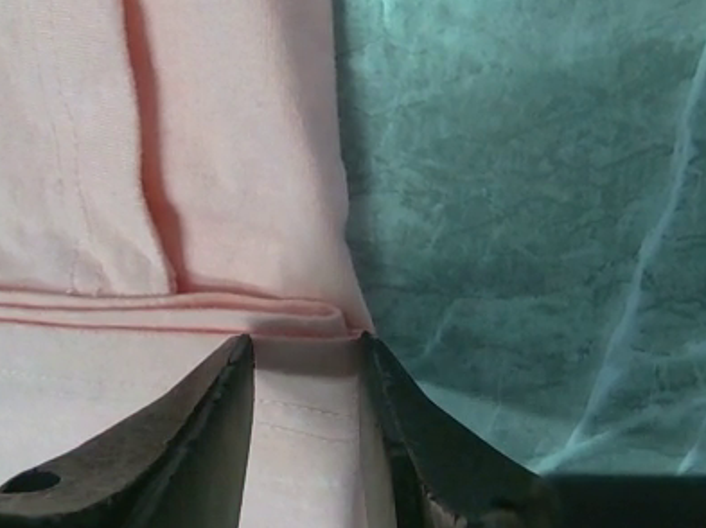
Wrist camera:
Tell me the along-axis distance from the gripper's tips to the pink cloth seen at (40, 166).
3.7 centimeters more.
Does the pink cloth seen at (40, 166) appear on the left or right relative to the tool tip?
Looks like left.
